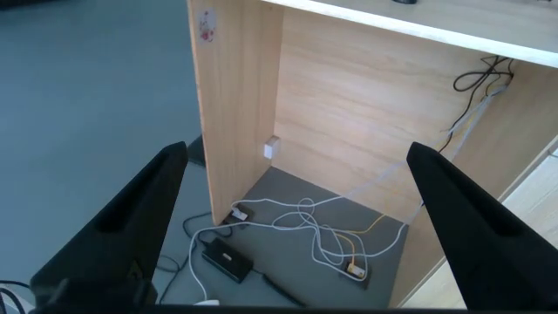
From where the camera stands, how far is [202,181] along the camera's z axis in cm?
142.0

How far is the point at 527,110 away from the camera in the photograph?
2.184 feet

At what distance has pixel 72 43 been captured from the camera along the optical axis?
239.7cm

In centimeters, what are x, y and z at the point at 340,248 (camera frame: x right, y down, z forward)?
(26.4, 36.6, 123.0)

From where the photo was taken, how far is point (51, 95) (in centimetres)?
188.2

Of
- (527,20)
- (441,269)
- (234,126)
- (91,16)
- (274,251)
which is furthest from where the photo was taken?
(91,16)

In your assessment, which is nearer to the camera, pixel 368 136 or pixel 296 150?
pixel 368 136

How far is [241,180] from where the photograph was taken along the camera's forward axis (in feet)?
4.160

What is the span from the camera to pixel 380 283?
113.9cm

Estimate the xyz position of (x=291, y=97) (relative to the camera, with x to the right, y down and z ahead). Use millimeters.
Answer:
(53, -285, 1227)

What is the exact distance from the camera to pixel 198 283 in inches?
43.29

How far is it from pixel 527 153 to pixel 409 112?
481mm

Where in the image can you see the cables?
(305, 222)

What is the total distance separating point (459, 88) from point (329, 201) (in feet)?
2.363

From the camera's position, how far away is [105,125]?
1.714 metres

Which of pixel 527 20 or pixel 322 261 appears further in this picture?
pixel 322 261

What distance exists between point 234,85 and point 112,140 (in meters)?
1.081

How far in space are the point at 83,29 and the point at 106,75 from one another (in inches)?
36.16
